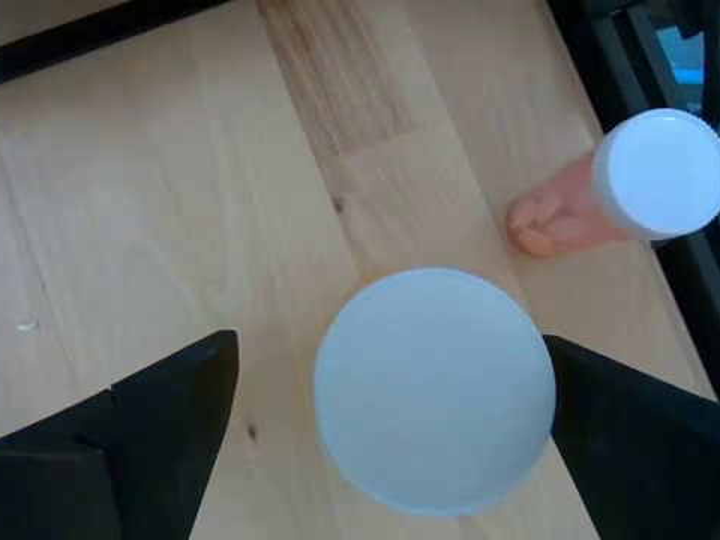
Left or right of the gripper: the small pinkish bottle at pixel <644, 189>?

right

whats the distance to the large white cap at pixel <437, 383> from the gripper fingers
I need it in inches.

0.9

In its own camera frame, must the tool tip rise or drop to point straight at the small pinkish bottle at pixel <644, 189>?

up

